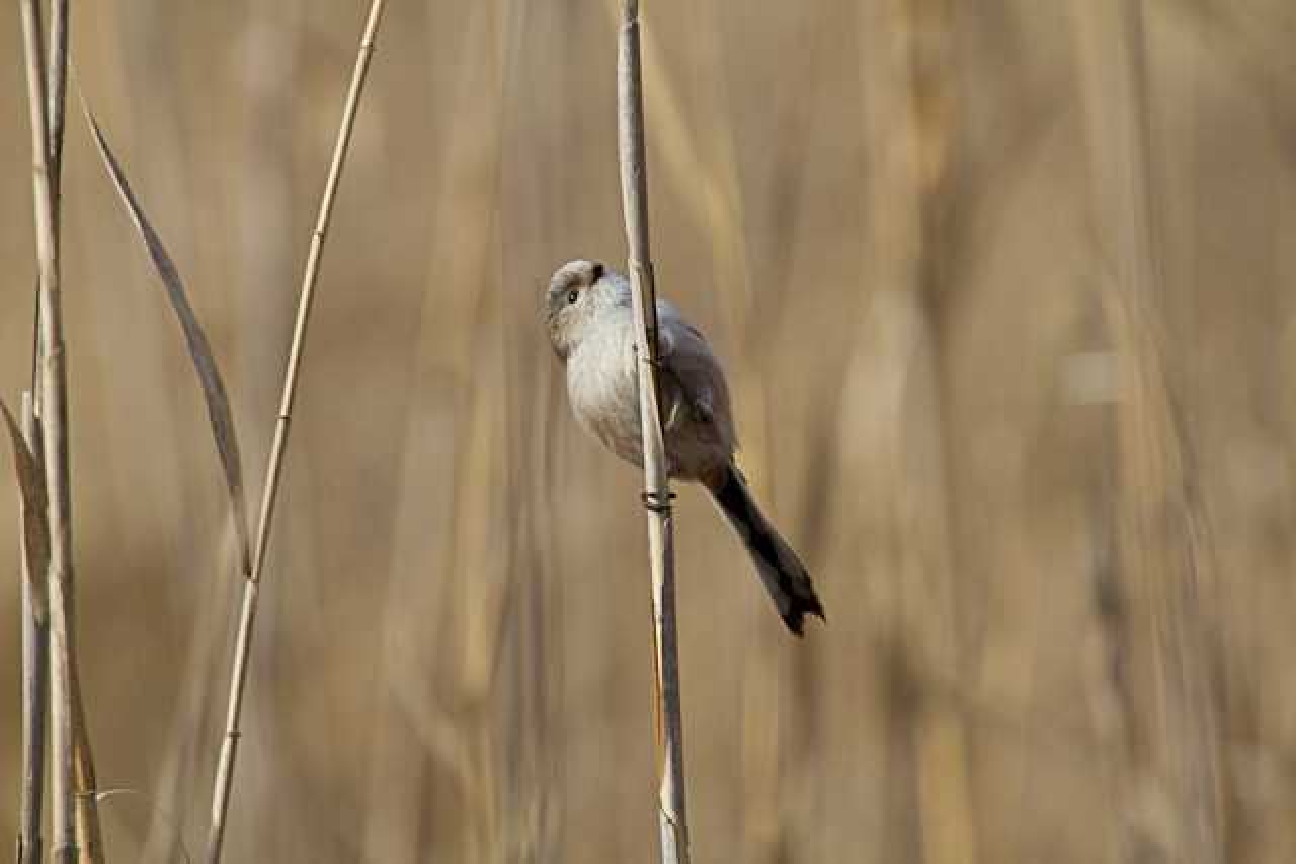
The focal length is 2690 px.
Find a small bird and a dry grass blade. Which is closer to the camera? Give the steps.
Small bird: pixel (683, 411), depth: about 81.7 cm
Dry grass blade: pixel (191, 338), depth: about 66.5 cm
Depths: 66.5 < 81.7
Closer: dry grass blade
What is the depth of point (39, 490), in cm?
65.9
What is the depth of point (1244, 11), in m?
0.921
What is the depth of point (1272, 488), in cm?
104.1
